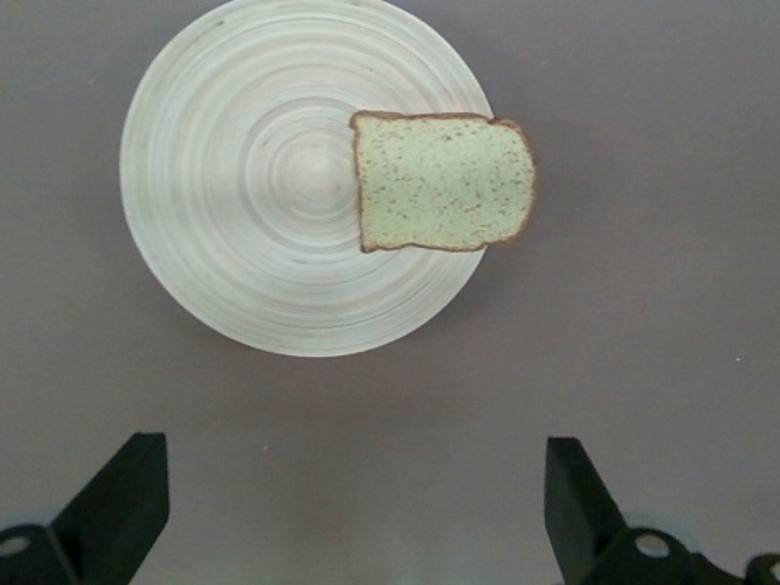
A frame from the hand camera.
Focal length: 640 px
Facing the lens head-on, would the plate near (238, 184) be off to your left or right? Right
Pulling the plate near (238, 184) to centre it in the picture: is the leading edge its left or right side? Right
